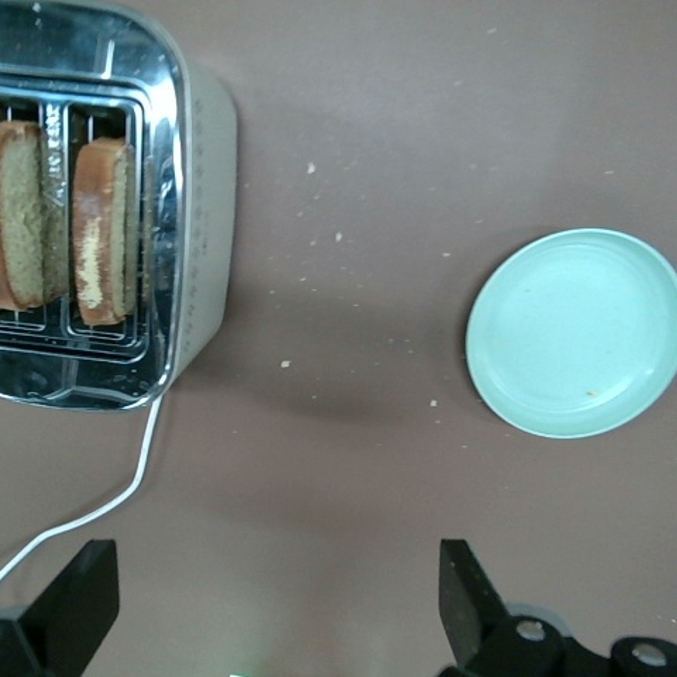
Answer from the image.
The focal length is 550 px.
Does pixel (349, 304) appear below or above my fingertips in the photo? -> above
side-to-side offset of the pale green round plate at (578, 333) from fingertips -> right by 10.2 inches
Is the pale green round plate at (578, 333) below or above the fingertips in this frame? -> above
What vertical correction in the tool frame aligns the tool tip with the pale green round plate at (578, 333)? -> up by 1.6 inches
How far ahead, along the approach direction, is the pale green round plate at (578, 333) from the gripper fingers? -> 13.9 inches
